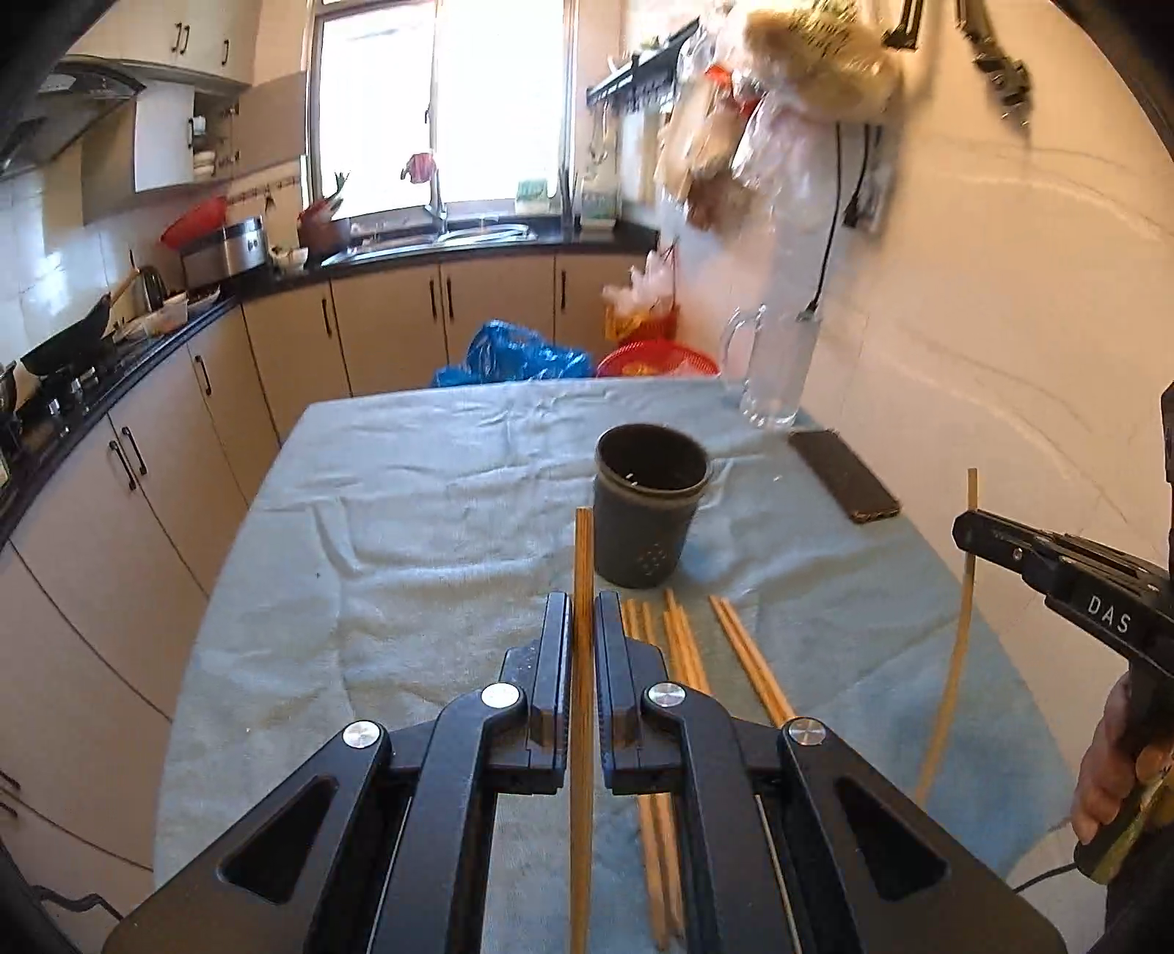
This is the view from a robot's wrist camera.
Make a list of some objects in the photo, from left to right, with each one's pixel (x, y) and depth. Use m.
- metal sink: [494, 232], 1.439 m
- blue plastic bag: [500, 351], 0.922 m
- dark gray cup: [651, 481], 0.345 m
- red plastic basket: [657, 357], 1.022 m
- clear glass pitcher: [772, 387], 0.529 m
- clear plastic bag: [781, 155], 0.540 m
- black smartphone: [861, 494], 0.435 m

